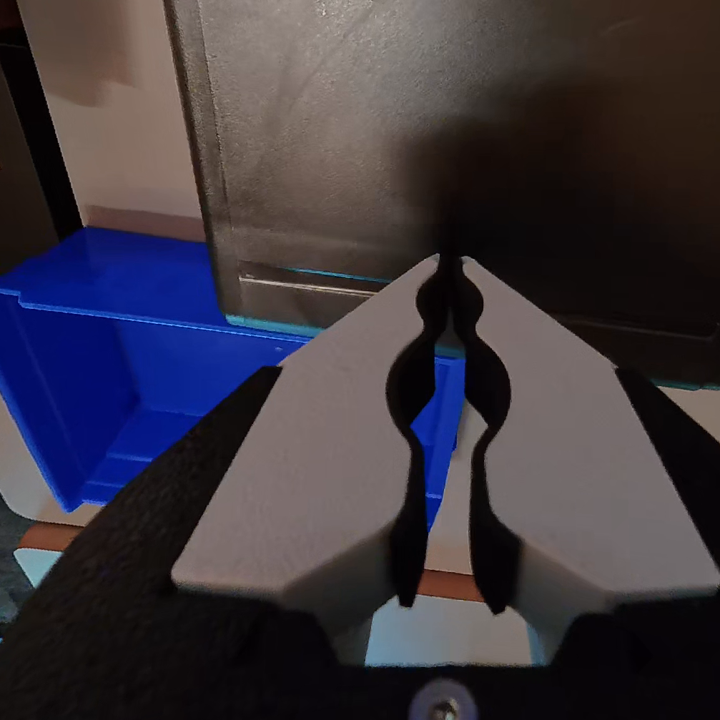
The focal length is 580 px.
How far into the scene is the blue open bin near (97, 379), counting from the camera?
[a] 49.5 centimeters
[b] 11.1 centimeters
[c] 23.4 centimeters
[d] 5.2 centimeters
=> [a] 49.5 centimeters
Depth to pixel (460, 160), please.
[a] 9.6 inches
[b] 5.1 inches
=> [b] 5.1 inches
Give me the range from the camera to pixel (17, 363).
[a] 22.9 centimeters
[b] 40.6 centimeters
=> [b] 40.6 centimeters
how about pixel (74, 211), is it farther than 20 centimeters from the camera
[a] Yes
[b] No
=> [a] Yes
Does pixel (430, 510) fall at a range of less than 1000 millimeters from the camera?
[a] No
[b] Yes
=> [b] Yes
